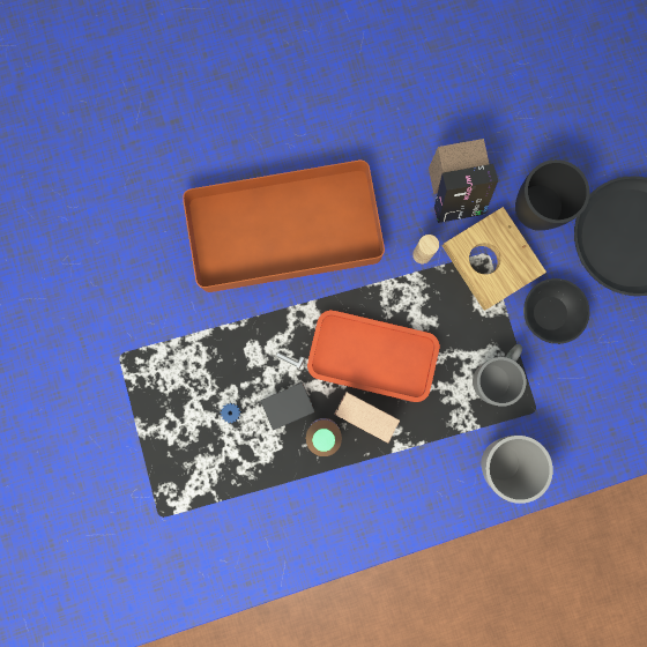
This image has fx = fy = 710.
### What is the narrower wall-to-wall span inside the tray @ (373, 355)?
Around 9.4 centimeters

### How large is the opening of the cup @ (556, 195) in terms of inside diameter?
Around 8.6 centimeters

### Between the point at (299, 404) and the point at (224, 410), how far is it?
Around 11.6 centimeters

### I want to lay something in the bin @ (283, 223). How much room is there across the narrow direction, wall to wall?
Around 15.2 centimeters

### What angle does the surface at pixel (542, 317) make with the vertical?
Around 89°

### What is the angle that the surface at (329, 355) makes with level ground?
Around 0°

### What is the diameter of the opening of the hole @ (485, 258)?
Around 5.0 centimeters

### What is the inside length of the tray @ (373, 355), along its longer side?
Around 17.7 centimeters

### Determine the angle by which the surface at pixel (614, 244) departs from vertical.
Around 90°

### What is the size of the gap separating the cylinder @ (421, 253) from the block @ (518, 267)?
Around 1.9 centimeters

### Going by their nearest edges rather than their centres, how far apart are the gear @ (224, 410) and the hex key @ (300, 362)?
Around 9.6 centimeters

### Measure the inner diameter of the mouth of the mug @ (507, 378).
Around 6.3 centimeters

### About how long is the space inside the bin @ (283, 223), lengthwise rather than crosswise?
Around 28.6 centimeters

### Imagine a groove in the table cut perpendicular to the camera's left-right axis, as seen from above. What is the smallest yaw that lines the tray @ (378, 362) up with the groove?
Around 75°

